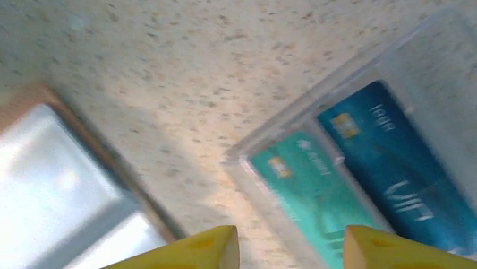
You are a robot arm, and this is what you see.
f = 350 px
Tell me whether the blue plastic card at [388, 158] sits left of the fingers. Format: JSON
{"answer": false}
